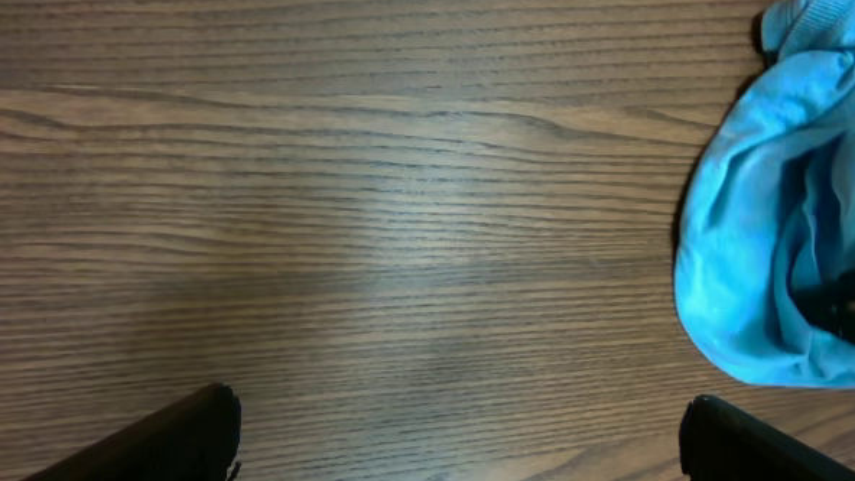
the pale blue fabric near [803, 205] sideways distance from gripper: 181 mm to the right
approach-axis distance from the jaw tips to the pale blue fabric near [803, 205]: 161 mm
